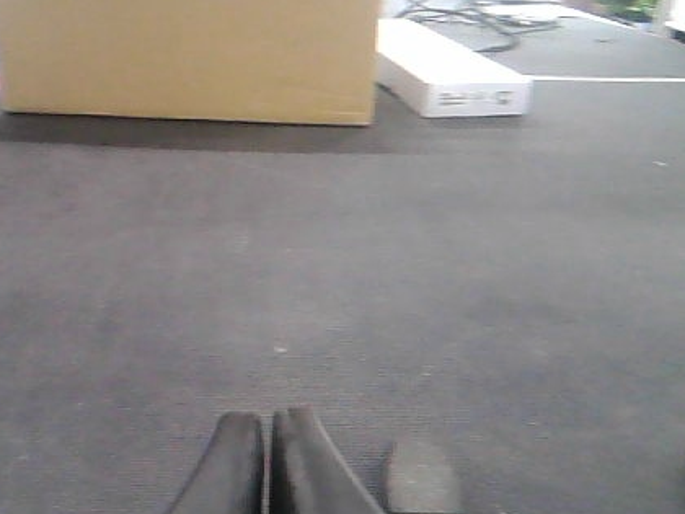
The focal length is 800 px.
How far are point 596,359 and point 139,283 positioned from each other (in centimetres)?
30.0

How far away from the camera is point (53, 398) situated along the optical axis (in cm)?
41.7

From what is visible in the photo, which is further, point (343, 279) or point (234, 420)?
point (343, 279)

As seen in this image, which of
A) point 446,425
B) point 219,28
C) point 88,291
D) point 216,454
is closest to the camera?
point 216,454

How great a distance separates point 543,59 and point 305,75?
2.326 ft

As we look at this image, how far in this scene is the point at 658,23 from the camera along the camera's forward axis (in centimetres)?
192.0

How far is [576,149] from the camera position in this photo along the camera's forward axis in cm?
94.5

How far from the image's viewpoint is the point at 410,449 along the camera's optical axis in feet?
1.249

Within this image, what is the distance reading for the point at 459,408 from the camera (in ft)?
1.431

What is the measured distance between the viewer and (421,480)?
360 millimetres

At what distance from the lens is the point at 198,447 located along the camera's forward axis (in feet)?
1.274

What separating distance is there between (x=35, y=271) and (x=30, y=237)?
6.8 centimetres

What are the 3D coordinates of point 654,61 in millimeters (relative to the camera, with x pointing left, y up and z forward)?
(-566, 357, 1541)

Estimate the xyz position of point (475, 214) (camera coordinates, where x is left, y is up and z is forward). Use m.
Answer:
(-0.116, 0.037, 0.724)

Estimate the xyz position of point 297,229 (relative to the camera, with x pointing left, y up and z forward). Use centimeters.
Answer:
(3.7, 2.3, 66.5)

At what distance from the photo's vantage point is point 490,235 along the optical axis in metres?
0.678

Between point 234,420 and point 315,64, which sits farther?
point 315,64

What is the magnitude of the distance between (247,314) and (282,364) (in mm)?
68

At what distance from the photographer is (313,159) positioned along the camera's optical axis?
33.70 inches

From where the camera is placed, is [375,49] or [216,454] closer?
[216,454]

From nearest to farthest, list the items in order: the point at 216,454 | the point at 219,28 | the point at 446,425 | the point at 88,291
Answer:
the point at 216,454 < the point at 446,425 < the point at 88,291 < the point at 219,28

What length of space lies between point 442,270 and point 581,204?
0.220 m

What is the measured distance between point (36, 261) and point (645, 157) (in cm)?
66.9
